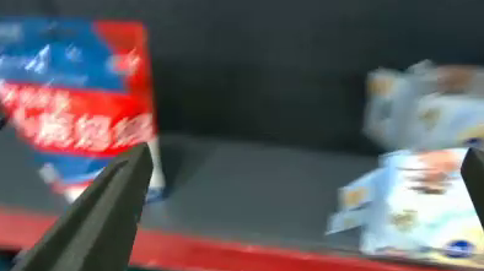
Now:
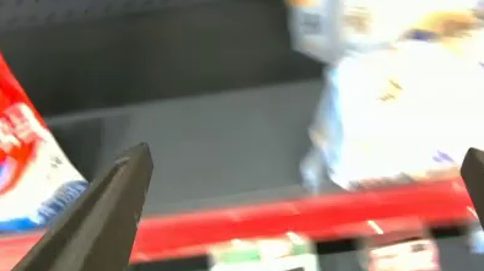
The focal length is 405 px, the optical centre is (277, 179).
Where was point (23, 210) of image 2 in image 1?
hidden
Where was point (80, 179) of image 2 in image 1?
[162, 186]
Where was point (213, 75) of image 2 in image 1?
[288, 133]
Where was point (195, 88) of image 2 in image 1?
[271, 140]
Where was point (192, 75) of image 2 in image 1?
[270, 128]
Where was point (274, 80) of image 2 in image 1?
[340, 150]
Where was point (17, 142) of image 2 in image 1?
[129, 144]
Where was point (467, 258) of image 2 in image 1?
out of view
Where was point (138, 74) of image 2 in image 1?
[225, 116]
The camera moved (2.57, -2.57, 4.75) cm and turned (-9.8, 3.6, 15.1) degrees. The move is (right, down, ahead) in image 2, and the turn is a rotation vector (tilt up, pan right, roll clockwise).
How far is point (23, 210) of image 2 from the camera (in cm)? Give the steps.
Match in image 1: hidden, so can't triangulate
Estimated depth ≈ 34.0 cm
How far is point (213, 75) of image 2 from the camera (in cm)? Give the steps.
Match in image 1: (288, 133)
Lens distortion: small
Corrected for the turn = (288, 133) rotated by (9.8, -3.6, -15.1) degrees = (241, 63)
Parallax in x = 241 - 213 = 28 px
Pixels from centre = 241 - 277 = -36 px
Depth = (focal length * move right - pixels from centre * move ahead) / parallax = (405 * 2.57 - (-36) * 4.75) / 28 = (1040.85 - (-171)) / 28 = 1211.85 / 28 = 43.3 cm
